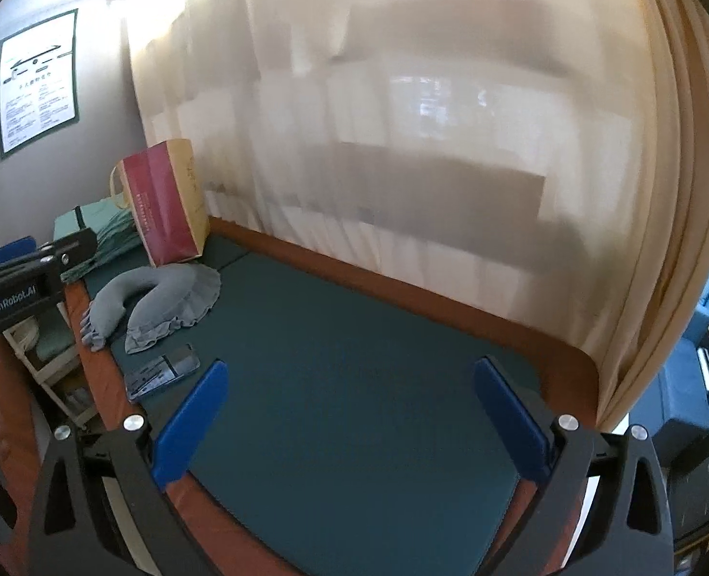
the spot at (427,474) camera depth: 33.5 cm
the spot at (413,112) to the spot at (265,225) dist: 60.9 cm
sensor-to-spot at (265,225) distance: 91.2 cm
